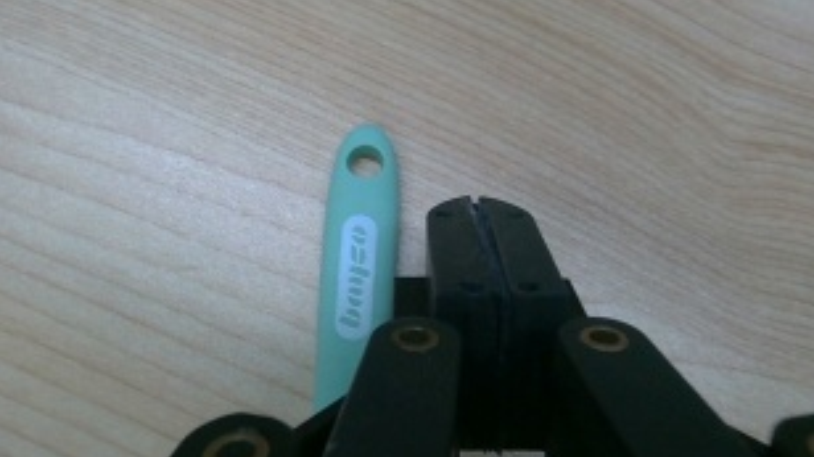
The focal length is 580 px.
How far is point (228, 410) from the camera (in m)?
0.112
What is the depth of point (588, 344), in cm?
7.0
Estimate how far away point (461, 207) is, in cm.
12.0
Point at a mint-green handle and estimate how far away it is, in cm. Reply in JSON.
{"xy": [355, 276], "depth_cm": 11.6}
